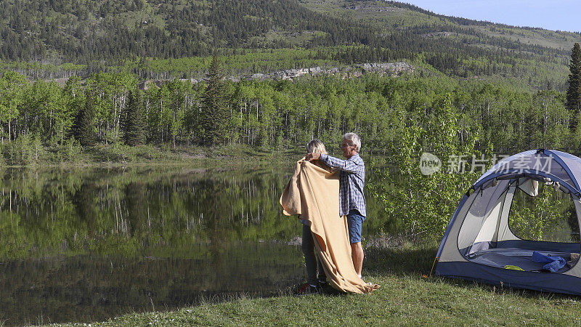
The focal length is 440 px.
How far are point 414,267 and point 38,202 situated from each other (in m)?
22.7

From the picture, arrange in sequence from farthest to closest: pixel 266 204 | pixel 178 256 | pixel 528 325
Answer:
pixel 266 204 → pixel 178 256 → pixel 528 325

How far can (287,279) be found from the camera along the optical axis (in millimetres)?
11250

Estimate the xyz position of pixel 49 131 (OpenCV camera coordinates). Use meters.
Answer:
(-33.92, -4.44, 61.41)

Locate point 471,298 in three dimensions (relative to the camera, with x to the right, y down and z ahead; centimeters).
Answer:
(299, 222, 721)

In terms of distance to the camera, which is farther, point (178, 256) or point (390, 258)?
point (178, 256)

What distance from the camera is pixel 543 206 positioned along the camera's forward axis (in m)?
11.6

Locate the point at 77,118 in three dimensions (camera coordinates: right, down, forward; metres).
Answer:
(-29.42, -6.26, 60.34)

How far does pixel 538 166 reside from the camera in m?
8.28

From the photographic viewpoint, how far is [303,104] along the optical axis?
73.1 meters

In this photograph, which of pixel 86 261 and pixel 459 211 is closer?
pixel 459 211

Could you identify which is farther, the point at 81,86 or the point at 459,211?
the point at 81,86

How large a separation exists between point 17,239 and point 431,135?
14928mm

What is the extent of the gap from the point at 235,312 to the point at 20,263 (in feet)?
30.4

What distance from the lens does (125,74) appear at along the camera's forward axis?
225 feet

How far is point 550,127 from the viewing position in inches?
2505

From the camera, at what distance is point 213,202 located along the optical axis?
82.0ft

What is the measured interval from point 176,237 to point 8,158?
45561 millimetres

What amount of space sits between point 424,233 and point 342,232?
7216mm

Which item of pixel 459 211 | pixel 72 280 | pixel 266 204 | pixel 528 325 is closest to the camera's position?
pixel 528 325

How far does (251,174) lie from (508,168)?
3591cm

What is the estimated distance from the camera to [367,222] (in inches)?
719

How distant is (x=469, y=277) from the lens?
837cm
